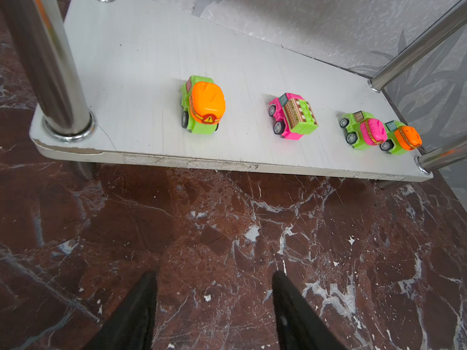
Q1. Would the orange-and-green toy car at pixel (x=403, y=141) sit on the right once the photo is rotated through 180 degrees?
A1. no

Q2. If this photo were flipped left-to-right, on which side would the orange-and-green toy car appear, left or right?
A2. left

